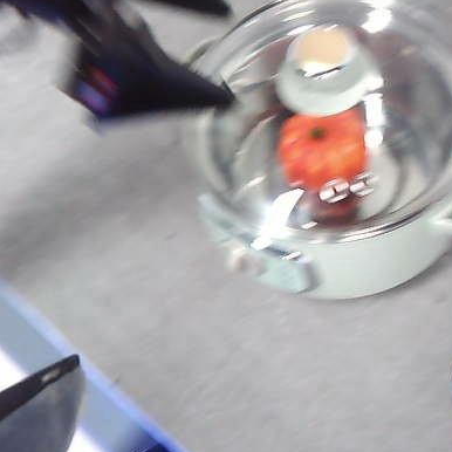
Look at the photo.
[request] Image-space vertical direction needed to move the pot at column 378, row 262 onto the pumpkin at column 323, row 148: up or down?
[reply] up
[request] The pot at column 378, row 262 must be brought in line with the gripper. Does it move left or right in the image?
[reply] left
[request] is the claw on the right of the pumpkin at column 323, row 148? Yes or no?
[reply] no
